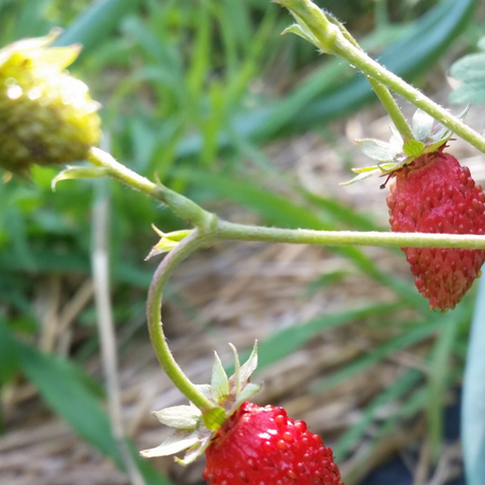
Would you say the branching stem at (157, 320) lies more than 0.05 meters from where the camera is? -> yep
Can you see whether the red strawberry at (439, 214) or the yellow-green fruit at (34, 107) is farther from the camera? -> red strawberry
